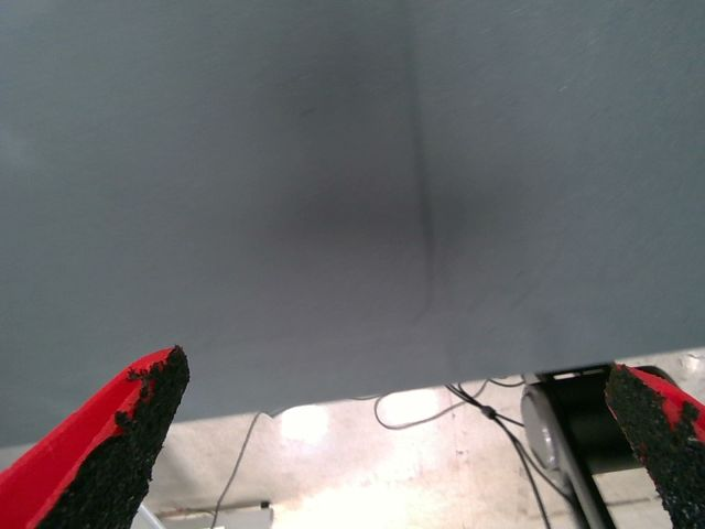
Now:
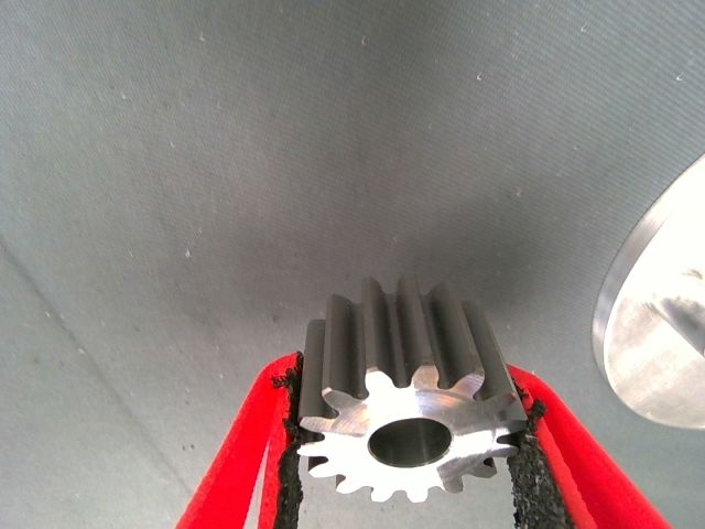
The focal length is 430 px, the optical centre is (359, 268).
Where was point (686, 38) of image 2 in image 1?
out of view
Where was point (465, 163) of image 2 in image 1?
out of view
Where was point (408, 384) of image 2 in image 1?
out of view
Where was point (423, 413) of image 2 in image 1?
out of view
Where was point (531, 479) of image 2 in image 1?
on the gripper
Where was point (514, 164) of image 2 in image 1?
out of view
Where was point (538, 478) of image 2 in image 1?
on the gripper
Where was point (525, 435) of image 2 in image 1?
on the gripper
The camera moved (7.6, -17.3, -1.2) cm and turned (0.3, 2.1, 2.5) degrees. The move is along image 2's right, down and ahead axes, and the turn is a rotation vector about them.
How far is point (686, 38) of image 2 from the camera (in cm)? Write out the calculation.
Same point in image 1: out of view, so can't triangulate
Depth ≈ 9.8 cm
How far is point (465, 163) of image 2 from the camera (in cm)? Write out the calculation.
Same point in image 1: out of view, so can't triangulate
Depth ≈ 10.8 cm
